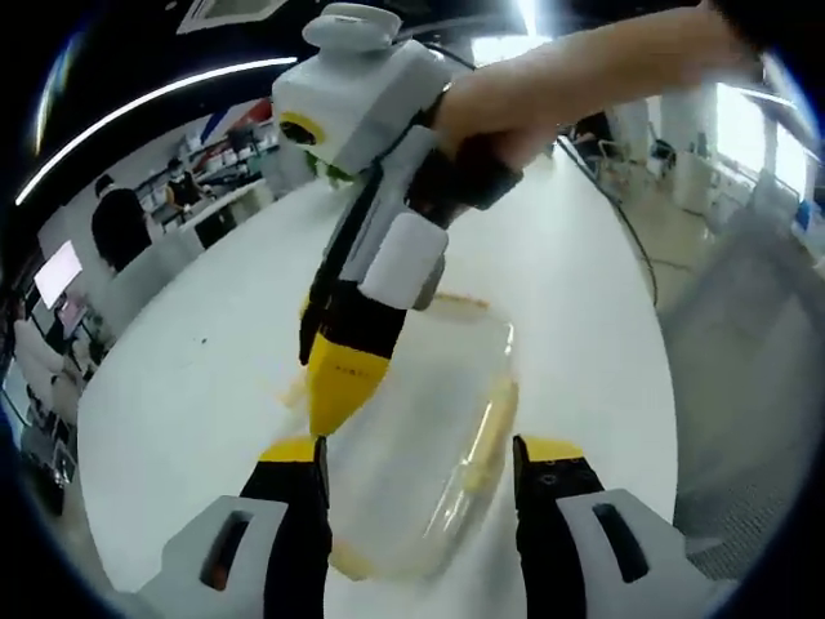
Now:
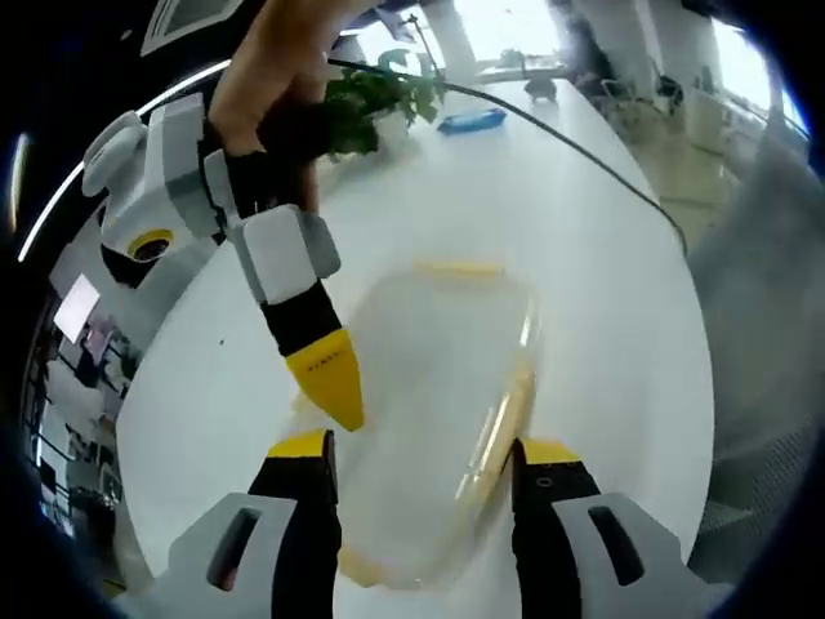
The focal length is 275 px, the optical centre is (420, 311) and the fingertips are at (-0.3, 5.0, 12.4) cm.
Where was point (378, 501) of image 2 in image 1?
[364, 499]
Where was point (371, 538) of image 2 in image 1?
[355, 535]
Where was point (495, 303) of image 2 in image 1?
[479, 332]
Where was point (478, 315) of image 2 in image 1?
[463, 340]
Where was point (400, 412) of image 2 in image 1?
[388, 419]
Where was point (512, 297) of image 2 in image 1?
[494, 328]
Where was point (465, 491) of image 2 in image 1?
[452, 491]
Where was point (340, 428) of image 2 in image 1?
[330, 433]
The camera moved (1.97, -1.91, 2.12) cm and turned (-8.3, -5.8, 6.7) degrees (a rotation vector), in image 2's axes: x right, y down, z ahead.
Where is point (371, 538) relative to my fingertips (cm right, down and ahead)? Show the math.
In image 1: (355, 535)
Lens distortion: large, but it mostly cancels out here
Without the rotation = (355, 535) rotated by (8.3, 5.8, -6.7) degrees = (410, 477)
Parallax in y = 477 - 538 = -61 px
Pixels from centre = 477 - 311 = 166 px
Depth = (focal length * move down - pixels from centre * move ahead) / parallax = (275 * (-1.91) - 166 * 2.12) / (-61) = (-525.25 - 351.92) / (-61) = -877.17 / (-61) = 14.4 cm
Right of the camera ~ -3.5 cm
Down from the camera ~ 16.3 cm
Offset = (right, down, depth) - fingertips = (-3.5, 16.3, 14.4) - (-0.3, 5.0, 12.4) = (-3.2, 11.3, 2.0) cm
Between the fingers? no
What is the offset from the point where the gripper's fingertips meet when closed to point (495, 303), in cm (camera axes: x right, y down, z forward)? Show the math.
In image 1: (479, 332)
Lens distortion: small
Without the rotation = (479, 332) rotated by (8.3, 5.8, -6.7) degrees = (509, 283)
Parallax in y = 283 - 303 = -20 px
Pixels from centre = 283 - 311 = -28 px
Depth = (focal length * move down - pixels from centre * move ahead) / parallax = (275 * (-1.91) - (-28) * 2.12) / (-20) = (-525.25 - (-59.36)) / (-20) = -465.89 / (-20) = 23.3 cm
Right of the camera ~ 6.5 cm
Down from the camera ~ -0.6 cm
Offset = (right, down, depth) - fingertips = (6.5, -0.6, 23.3) - (-0.3, 5.0, 12.4) = (6.8, -5.6, 10.9) cm
Between the fingers? no
